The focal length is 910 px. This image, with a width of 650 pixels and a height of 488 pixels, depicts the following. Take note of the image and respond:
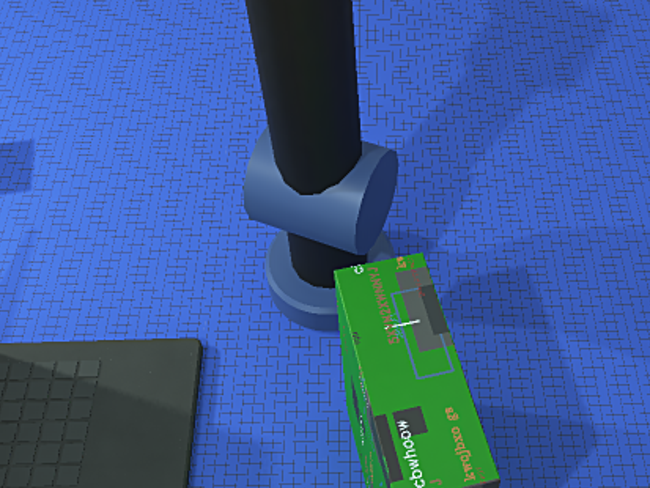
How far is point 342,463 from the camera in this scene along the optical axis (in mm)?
722

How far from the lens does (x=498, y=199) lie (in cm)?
88.0

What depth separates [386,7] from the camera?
3.514 ft

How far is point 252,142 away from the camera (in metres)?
0.947

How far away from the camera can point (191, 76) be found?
1.015m

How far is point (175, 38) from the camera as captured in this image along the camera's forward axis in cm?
105.6

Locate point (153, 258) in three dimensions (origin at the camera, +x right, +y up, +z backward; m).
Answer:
(-0.159, -0.014, -0.861)

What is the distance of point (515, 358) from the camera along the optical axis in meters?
0.770

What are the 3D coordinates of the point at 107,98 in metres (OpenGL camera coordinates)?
(-0.233, 0.157, -1.000)

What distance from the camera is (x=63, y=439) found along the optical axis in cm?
73.9

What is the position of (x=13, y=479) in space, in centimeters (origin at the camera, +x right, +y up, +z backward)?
(-24.0, -18.2, -72.0)

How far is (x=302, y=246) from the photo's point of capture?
2.455 ft
